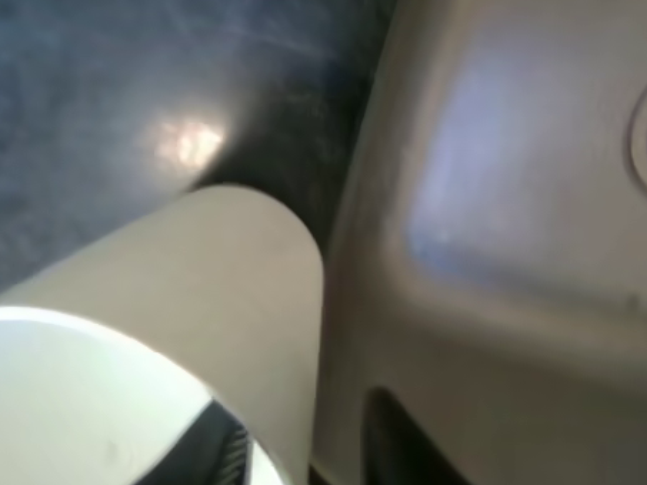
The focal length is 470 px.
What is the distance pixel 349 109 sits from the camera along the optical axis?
0.14 m

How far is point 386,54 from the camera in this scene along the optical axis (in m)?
0.13

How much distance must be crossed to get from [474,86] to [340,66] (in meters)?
0.04

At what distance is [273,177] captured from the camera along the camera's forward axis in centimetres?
14.9

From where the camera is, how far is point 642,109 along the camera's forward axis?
128 millimetres

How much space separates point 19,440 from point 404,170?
123 mm

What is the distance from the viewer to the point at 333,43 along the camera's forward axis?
128mm

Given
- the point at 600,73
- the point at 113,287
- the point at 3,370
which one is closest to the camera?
the point at 113,287

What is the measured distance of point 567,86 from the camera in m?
0.13

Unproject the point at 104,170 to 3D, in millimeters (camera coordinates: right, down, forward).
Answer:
(-74, -24, 155)

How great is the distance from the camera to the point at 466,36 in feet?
0.41

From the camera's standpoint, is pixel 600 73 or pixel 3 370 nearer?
pixel 3 370

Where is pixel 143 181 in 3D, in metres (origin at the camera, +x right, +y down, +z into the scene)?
(-0.061, -0.020, 0.156)

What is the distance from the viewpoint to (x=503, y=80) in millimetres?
128

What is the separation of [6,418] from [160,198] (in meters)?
0.08

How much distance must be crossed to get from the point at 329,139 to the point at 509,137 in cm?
5.2

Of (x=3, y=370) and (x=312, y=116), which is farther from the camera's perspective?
(x=312, y=116)
